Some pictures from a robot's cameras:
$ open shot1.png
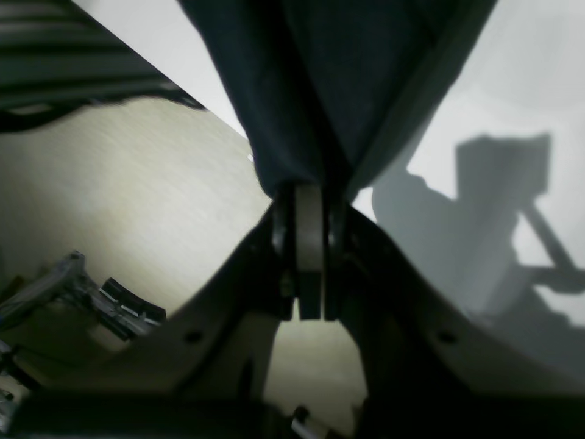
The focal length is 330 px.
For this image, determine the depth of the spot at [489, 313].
215 millimeters, roughly.
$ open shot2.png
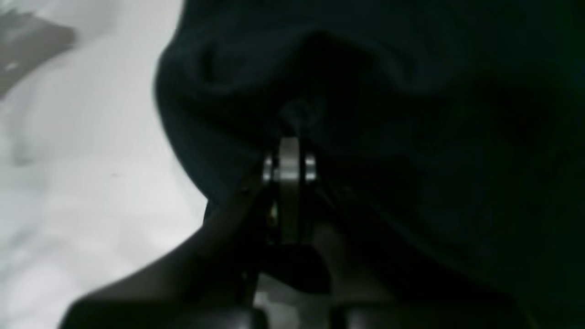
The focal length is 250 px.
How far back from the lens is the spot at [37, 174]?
The spot at [37, 174] sits about 153 millimeters away.
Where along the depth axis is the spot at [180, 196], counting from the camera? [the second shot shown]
148 millimeters from the camera.
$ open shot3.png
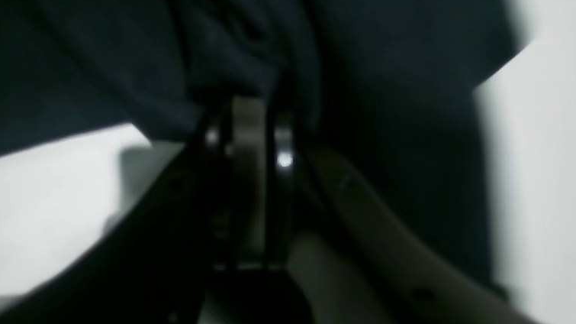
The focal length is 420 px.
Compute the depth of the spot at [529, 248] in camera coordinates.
Depth: 250 millimeters.
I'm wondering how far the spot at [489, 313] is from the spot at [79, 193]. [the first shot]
1458 millimeters or so.
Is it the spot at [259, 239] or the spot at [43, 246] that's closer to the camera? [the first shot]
That would be the spot at [259, 239].
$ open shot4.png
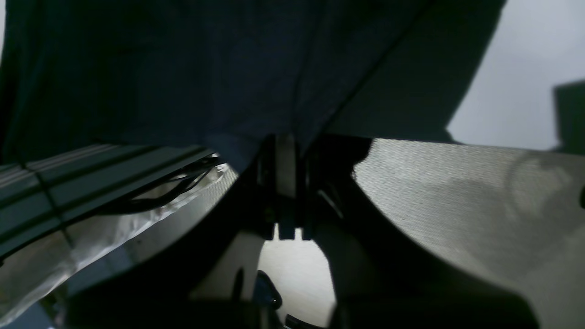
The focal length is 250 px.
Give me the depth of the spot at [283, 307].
Looks like 1622 millimeters.
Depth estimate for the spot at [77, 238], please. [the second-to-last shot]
Looks like 172 millimeters.
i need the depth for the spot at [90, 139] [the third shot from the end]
Maybe 156 millimeters.
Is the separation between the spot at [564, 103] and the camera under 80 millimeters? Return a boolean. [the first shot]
false
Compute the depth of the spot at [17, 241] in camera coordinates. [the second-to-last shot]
Its depth is about 165 millimeters.
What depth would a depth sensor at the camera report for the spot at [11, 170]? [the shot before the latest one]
It's roughly 159 millimeters from the lens.
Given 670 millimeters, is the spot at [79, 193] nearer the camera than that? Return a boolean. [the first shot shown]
false
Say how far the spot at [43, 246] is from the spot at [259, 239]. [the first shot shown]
Looks like 1851 millimeters.
